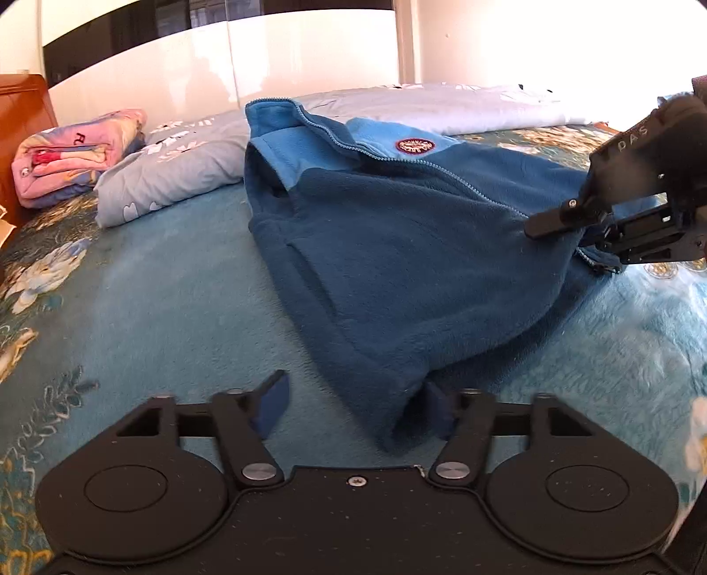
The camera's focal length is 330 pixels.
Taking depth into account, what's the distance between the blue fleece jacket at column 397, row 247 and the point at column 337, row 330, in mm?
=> 91 millimetres
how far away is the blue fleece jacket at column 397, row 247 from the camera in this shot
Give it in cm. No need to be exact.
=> 24 centimetres
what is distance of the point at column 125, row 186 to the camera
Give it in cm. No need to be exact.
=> 38 centimetres
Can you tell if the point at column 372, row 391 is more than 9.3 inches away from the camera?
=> no
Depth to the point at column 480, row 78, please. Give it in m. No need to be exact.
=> 2.39 metres
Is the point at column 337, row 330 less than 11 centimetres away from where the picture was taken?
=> no
